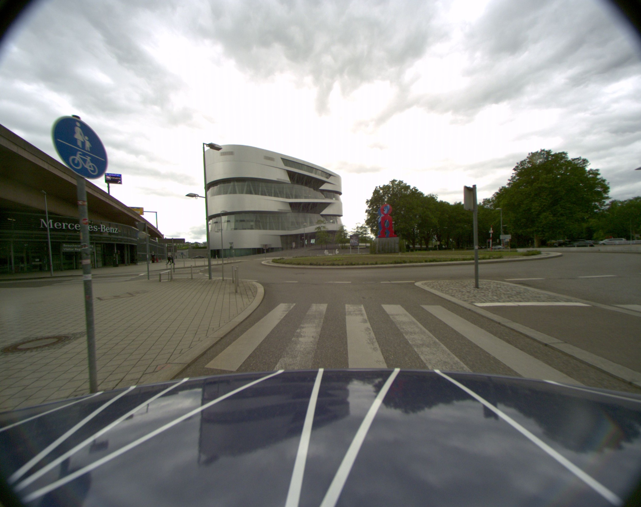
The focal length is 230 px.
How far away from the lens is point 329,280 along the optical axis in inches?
493

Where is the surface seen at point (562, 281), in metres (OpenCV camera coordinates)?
(9.84, 1.02, 9.19)

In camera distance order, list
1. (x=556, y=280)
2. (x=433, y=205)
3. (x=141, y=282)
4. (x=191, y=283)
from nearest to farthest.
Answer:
(x=556, y=280) → (x=191, y=283) → (x=141, y=282) → (x=433, y=205)

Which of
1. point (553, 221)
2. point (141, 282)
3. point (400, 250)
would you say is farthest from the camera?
point (553, 221)

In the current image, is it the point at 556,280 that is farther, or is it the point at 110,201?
the point at 110,201

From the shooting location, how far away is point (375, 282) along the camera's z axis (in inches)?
439

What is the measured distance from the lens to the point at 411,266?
54.1 feet

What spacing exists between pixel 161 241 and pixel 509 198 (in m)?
64.4

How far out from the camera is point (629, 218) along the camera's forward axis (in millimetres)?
68651

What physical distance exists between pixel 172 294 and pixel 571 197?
6669 centimetres

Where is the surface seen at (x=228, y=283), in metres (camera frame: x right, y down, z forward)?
(-5.17, 1.50, 12.44)

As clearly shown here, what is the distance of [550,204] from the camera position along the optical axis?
154 feet

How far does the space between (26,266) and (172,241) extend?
3297cm

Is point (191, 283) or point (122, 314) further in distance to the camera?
point (191, 283)

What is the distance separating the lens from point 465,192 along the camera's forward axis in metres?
7.44

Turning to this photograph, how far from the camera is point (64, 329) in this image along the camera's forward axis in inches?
207

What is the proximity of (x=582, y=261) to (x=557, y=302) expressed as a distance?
15110mm

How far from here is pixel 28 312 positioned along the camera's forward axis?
687 cm

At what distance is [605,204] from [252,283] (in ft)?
235

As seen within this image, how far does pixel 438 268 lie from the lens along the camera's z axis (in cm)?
1532

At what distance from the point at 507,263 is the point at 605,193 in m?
54.2

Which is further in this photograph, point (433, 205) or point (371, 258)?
point (433, 205)

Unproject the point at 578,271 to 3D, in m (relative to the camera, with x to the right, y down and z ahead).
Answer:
(13.14, 0.77, 11.53)
